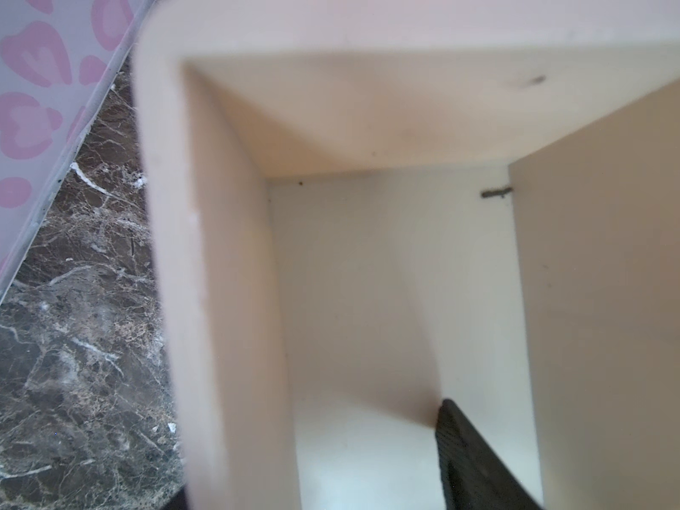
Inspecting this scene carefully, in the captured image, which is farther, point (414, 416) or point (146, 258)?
point (146, 258)

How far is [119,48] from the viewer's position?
0.32 m

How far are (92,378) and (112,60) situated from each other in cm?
31.6

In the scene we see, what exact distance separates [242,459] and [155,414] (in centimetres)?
33.2

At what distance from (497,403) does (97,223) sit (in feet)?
1.22

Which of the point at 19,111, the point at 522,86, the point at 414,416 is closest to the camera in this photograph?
the point at 522,86

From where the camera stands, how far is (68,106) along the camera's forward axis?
31.3 cm

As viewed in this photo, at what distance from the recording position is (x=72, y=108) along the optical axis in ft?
1.02

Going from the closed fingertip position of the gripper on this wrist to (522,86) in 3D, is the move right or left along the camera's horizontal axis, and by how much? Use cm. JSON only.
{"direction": "right", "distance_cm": 3.2}

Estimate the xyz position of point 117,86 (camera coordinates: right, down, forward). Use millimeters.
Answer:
(-227, -163, 302)

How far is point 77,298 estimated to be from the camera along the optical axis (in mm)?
300

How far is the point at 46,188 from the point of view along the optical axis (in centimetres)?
30.1

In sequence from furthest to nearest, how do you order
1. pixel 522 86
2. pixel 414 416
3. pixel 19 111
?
pixel 19 111 > pixel 414 416 > pixel 522 86

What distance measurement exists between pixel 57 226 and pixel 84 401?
0.553 feet

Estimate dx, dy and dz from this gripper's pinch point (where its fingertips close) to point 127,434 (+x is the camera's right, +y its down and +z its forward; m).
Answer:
(-0.222, 0.123, 0.209)

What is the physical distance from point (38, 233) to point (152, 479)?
0.26 m

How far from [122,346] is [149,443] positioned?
0.10m

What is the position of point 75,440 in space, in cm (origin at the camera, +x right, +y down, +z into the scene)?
(-26.7, 17.6, 30.0)

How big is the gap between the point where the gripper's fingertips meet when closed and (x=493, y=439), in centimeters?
5.2

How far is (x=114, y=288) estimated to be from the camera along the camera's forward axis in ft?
0.99

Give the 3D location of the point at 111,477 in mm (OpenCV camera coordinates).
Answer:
(-234, 215, 303)

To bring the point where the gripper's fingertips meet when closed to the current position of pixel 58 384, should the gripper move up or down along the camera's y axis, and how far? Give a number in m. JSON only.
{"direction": "down", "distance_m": 0.072}

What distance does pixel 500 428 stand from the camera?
0.10 m

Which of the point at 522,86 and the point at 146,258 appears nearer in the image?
the point at 522,86

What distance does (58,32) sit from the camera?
0.924 feet

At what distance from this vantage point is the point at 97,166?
30.1 centimetres

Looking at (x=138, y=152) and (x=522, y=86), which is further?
(x=138, y=152)
